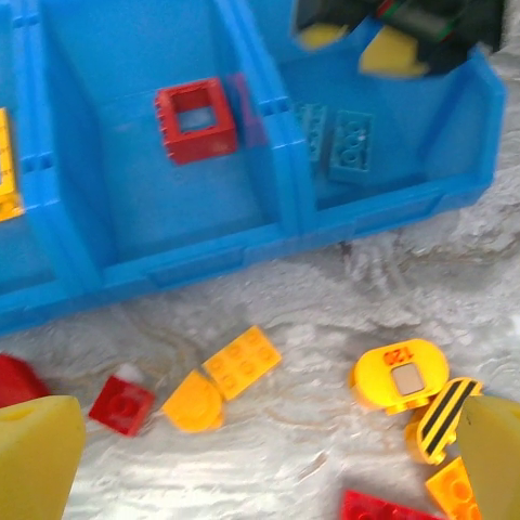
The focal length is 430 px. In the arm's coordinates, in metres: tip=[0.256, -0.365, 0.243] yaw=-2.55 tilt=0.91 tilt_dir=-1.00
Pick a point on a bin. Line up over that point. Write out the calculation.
Bin: pixel (183, 259)
Going straight down, the gripper lands at: (262, 456)
Gap right in the image ≈ -0.056 m
Gap up in the image ≈ 0.121 m
Image right, in the arm's axes = (cos(yaw), sin(yaw)) = (cos(-2.55), sin(-2.55)) = (-0.830, -0.558)
Image up, in the arm's axes = (-sin(yaw), cos(yaw)) = (0.558, -0.830)
Move = gap right × image right + gap up × image up = -0.056 × (-0.830, -0.558) + 0.121 × (0.558, -0.830) = (0.114, -0.069) m
Goal = tip + move = (0.256, -0.365) + (0.114, -0.069) = (0.370, -0.434) m
Length of the move = √(0.114² + (-0.069)²) = 0.133 m
Lined up before the move (within 0.02 m)? 0.133 ≥ 0.02, so no
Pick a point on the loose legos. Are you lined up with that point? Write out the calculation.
Loose legos: pixel (241, 363)
Going straight down, the gripper lands at: (262, 456)
Gap right in the image ≈ -0.016 m
Gap up in the image ≈ 0.059 m
Image right, in the arm's axes = (cos(yaw), sin(yaw)) = (cos(-2.55), sin(-2.55)) = (-0.830, -0.558)
Image up, in the arm's axes = (-sin(yaw), cos(yaw)) = (0.558, -0.830)
Move = gap right × image right + gap up × image up = -0.016 × (-0.830, -0.558) + 0.059 × (0.558, -0.830) = (0.046, -0.040) m
Goal = tip + move = (0.256, -0.365) + (0.046, -0.040) = (0.302, -0.405) m
Length of the move = √(0.046² + (-0.040)²) = 0.061 m
Lined up (within 0.02 m)? 0.061 ≥ 0.02, so no
